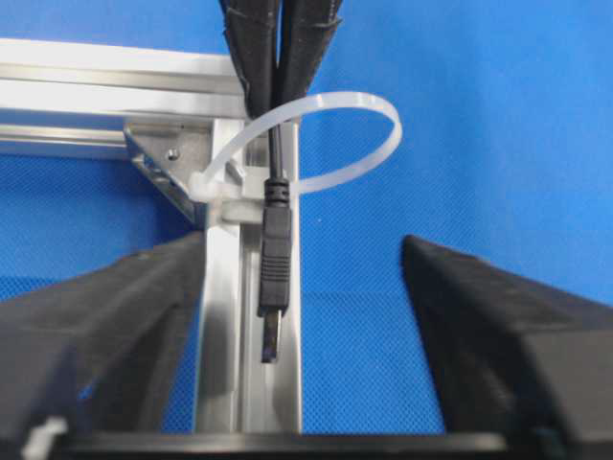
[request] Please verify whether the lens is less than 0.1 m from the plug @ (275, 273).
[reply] nope
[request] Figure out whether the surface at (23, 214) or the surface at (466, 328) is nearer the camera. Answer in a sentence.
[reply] Out of the surface at (466, 328) and the surface at (23, 214), closest to the camera is the surface at (466, 328).
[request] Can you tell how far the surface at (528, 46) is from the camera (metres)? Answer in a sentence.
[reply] Seen from the camera, the surface at (528, 46) lies at a depth of 0.289 m.
